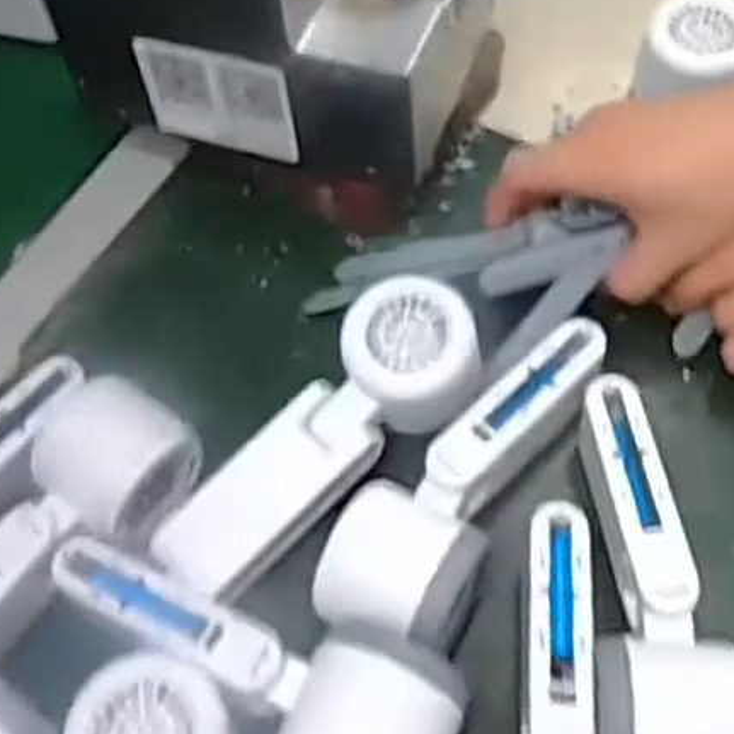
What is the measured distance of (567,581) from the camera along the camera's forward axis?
1.431 feet

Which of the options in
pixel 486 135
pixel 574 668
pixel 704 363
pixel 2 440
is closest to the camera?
pixel 574 668

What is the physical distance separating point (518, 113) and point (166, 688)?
1.161 ft

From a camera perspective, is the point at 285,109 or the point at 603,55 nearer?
the point at 285,109

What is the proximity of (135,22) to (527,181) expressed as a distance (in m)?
0.190

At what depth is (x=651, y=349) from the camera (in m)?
0.522

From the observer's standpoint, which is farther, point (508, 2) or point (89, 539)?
point (508, 2)

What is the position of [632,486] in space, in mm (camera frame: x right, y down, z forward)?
(104, 46, 450)

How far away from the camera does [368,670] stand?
0.418 metres

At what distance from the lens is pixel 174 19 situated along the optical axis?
18.63 inches

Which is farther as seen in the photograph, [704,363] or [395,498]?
[704,363]

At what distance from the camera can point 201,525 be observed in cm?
46.8

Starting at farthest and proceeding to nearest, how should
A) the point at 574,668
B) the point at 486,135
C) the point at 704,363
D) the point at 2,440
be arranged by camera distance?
1. the point at 486,135
2. the point at 704,363
3. the point at 2,440
4. the point at 574,668

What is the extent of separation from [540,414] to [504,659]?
9.9 centimetres

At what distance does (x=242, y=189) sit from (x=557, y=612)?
0.275 metres

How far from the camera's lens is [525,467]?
49.0 centimetres

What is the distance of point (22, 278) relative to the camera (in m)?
0.543

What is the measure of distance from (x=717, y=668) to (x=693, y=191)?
0.197 metres

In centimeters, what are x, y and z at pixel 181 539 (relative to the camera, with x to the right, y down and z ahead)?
(-7.6, 7.0, 46.3)

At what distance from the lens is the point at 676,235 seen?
1.620 ft

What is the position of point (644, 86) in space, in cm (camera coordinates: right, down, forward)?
(14.4, -14.6, 57.6)

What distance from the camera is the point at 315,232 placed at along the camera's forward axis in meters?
0.563

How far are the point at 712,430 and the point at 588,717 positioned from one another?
15.6 cm
